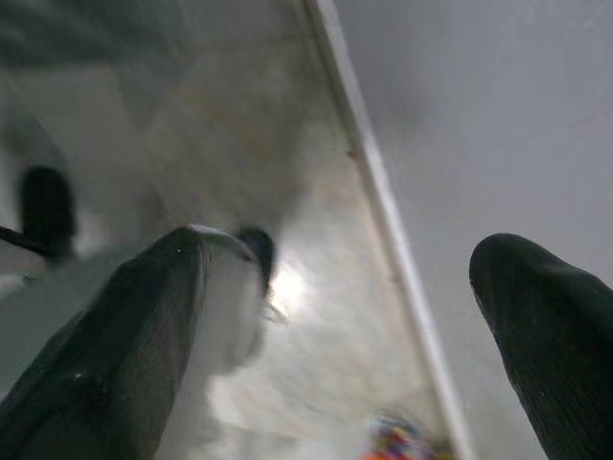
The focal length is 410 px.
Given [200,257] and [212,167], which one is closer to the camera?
[200,257]

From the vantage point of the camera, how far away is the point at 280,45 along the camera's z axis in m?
0.554

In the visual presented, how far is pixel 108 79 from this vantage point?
555 millimetres

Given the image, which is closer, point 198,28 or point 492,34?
point 492,34

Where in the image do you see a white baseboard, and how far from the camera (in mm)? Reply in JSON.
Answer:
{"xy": [398, 239], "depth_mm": 571}

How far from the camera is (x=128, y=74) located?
55.5 centimetres

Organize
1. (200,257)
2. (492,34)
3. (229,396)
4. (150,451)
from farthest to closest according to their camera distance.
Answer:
(229,396) > (492,34) > (200,257) > (150,451)

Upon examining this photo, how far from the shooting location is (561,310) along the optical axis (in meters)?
0.070

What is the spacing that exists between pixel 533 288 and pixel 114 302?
0.245ft

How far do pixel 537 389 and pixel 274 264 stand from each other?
53.4cm

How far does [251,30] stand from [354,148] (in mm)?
212

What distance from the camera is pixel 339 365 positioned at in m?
0.631

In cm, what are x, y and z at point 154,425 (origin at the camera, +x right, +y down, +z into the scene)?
(-2.7, 3.5, 7.3)

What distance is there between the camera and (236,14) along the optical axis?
1.796 ft

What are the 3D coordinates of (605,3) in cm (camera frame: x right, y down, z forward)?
(12.5, -9.5, 17.2)

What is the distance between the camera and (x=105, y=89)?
0.557 metres

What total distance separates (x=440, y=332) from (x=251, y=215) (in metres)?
0.312

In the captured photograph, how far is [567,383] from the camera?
0.227ft
